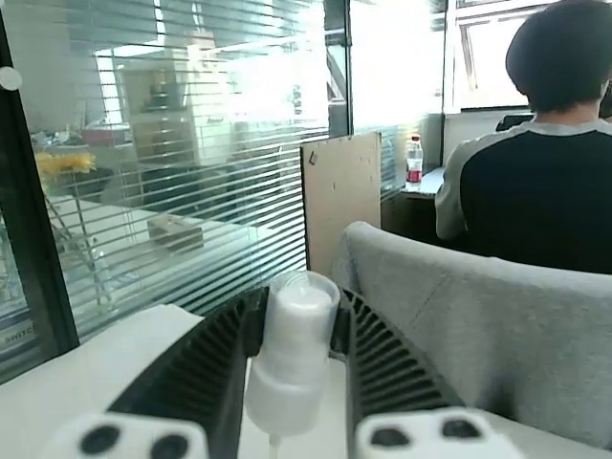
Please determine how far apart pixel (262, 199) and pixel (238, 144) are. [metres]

Somewhere around 0.160m.

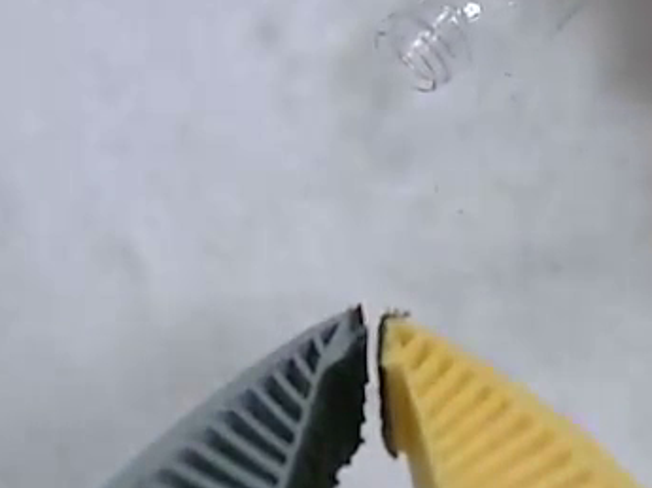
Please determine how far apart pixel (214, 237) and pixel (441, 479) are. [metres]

Somewhere around 0.117m.

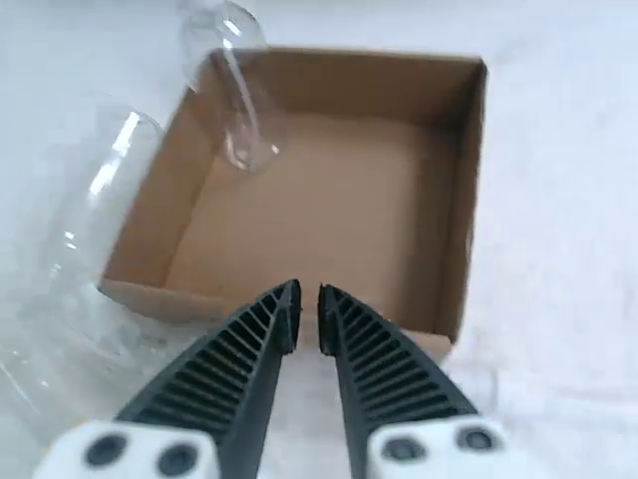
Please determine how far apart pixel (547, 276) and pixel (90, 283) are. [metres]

Somewhere around 0.252m.

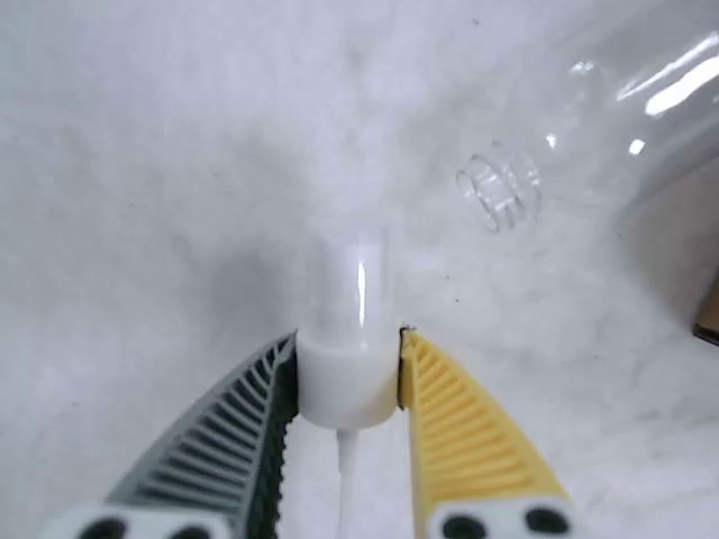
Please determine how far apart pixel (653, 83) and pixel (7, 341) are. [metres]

Somewhere around 0.201m.

